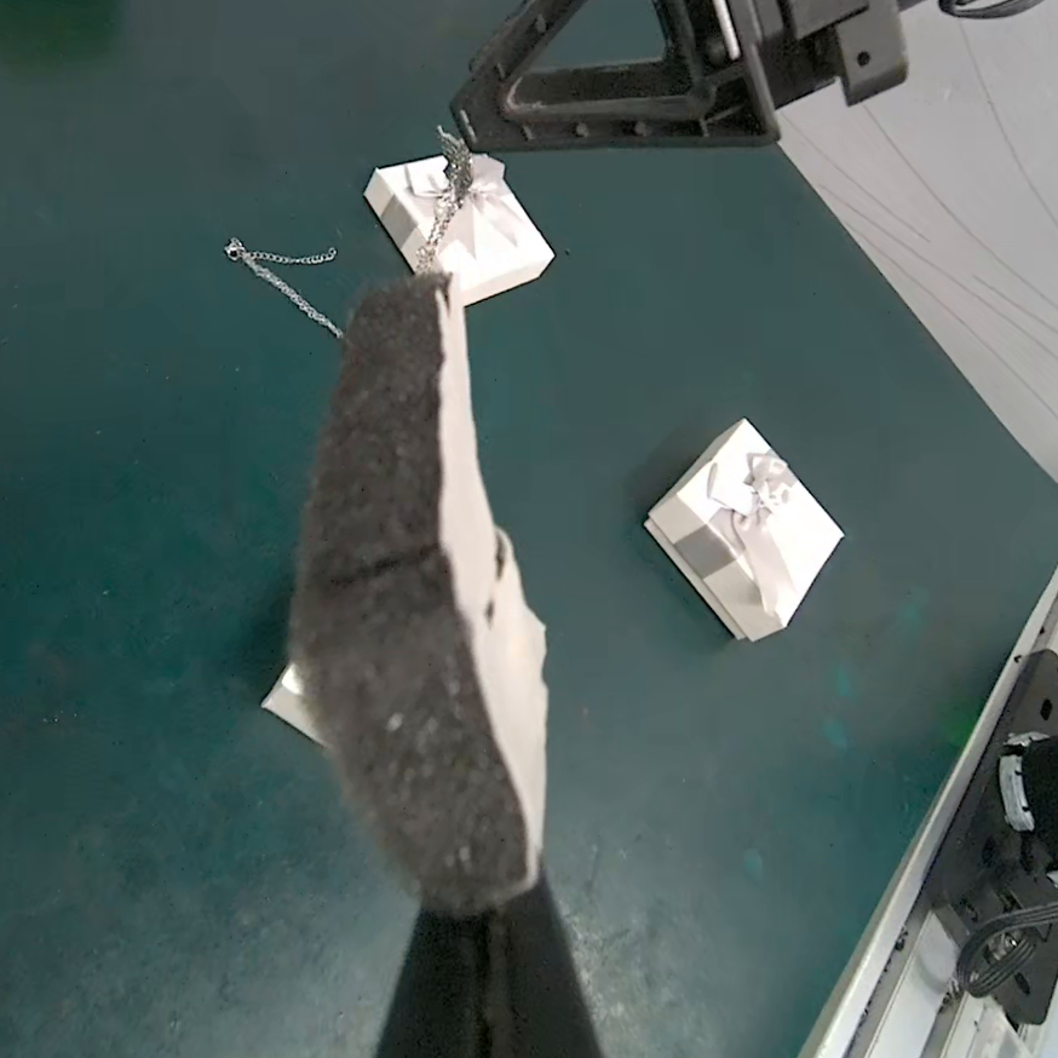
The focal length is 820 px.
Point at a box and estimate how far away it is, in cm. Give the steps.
Position in the image: (746, 532)
Edge pixels: (691, 583), (803, 488)
Apparent size = √((803 - 691)² + (583 - 488)²) = 147 px
Actual size ≈ 7.5 cm
Depth = focal length × actual size / apparent size = 820 × 7.5 / 147 = 41.8 cm
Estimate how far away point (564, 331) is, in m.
0.446
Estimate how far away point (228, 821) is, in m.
0.269
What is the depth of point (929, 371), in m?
0.599
